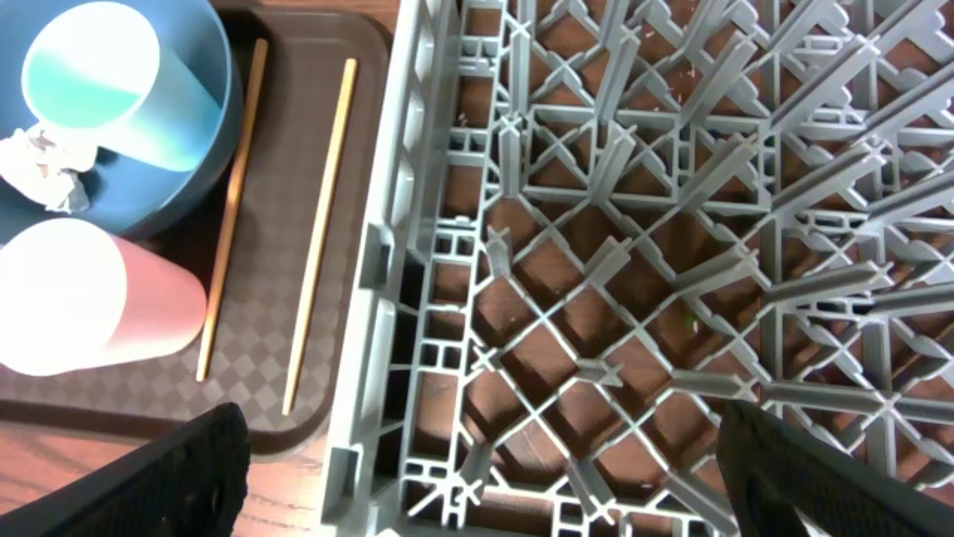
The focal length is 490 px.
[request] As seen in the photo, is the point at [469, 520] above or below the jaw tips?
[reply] below
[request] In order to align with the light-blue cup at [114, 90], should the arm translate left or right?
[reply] left
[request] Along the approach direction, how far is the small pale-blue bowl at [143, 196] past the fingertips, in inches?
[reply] 9.7
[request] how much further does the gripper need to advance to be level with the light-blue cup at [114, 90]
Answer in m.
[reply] 0.235
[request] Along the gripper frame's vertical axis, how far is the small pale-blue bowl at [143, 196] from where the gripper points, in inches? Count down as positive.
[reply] 0.9
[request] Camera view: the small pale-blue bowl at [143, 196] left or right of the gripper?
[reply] left
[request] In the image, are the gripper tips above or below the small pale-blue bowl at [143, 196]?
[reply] below
